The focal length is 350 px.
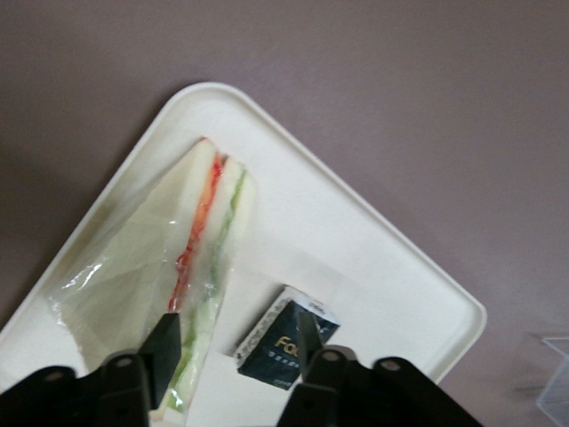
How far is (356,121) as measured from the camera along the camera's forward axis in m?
0.253

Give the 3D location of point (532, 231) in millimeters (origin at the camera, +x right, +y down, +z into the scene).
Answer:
(250, 14, 349)

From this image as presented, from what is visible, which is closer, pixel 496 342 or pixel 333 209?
pixel 333 209

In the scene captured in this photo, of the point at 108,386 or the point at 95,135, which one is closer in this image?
the point at 108,386

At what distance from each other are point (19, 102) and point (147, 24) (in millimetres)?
83

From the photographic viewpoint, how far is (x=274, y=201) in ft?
0.831

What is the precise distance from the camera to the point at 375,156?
0.877 ft

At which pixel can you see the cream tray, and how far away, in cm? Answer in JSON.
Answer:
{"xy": [372, 257], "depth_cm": 29.9}

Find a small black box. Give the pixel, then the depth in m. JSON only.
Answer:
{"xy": [285, 341], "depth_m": 0.279}

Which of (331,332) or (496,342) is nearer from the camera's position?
(331,332)

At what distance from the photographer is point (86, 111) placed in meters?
0.200

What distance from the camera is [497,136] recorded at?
0.972ft

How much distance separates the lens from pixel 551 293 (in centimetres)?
39.3

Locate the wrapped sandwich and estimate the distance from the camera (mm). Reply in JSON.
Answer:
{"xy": [169, 275], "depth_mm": 187}

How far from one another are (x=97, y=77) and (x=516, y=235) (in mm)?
383

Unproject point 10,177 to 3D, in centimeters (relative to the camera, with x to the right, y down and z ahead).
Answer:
(-16.2, -2.4, 20.0)

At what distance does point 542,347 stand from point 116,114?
1.711ft

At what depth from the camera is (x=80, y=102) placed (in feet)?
0.650

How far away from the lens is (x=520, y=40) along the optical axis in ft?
0.890

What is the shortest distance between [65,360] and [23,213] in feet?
0.367
